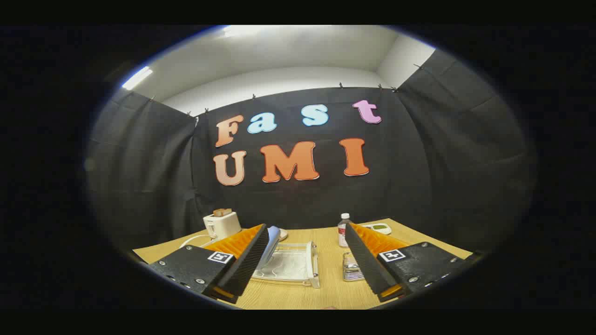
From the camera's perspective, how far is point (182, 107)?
4.155 feet

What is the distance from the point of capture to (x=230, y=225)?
26.54 inches

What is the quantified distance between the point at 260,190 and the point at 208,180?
0.431 meters

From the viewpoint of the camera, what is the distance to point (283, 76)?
4.334 feet

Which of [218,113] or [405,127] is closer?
[405,127]

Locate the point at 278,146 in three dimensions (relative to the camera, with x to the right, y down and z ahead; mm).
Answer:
(-149, -189, 914)

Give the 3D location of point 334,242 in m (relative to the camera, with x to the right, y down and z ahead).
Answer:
(0.148, 0.366, 0.628)

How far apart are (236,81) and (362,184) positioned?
5.758 feet

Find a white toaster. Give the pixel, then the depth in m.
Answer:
(222, 224), 0.615 m

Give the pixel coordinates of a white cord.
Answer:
(197, 236)

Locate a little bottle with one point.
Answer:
(342, 231)

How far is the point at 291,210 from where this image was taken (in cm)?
87.1

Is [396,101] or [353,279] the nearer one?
[353,279]

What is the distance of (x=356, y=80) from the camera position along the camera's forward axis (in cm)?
129.9

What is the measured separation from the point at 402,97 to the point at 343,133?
0.665 m

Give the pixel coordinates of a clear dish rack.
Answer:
[291,265]

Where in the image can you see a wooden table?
[330,298]

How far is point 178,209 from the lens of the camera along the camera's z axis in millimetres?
815

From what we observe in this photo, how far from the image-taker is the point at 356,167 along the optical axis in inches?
33.73

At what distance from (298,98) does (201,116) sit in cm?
85.2

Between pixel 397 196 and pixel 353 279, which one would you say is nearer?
pixel 353 279

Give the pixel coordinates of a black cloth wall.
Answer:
(442, 163)

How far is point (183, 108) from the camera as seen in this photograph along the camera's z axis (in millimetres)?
1262
